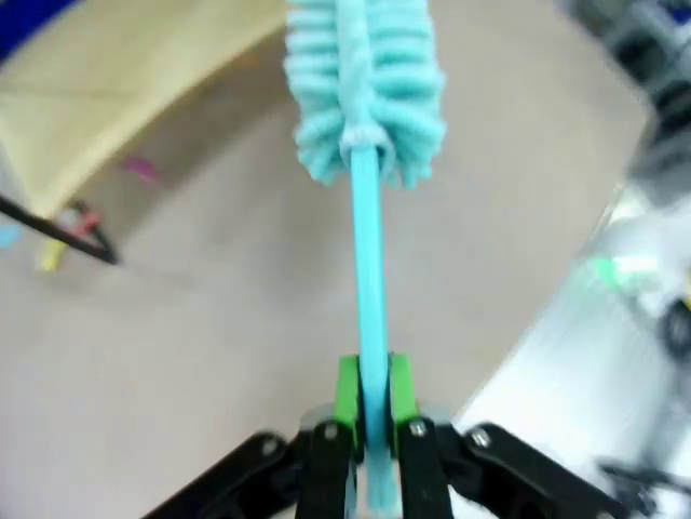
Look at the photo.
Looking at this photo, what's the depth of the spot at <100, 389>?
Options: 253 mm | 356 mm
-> 356 mm
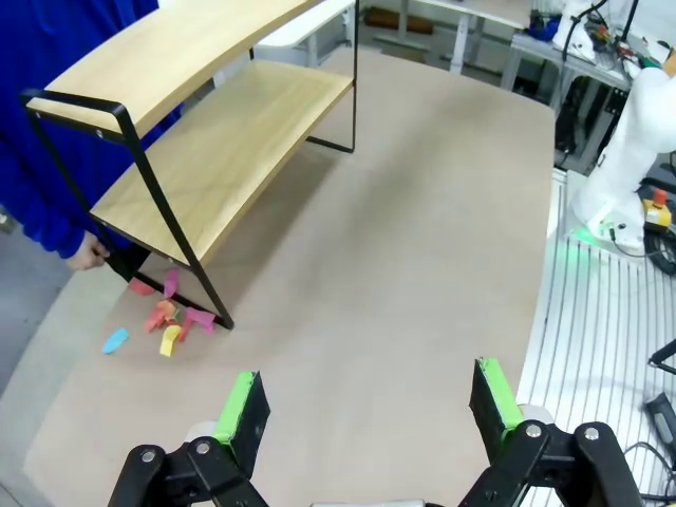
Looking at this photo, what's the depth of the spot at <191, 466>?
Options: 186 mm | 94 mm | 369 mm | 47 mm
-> 94 mm
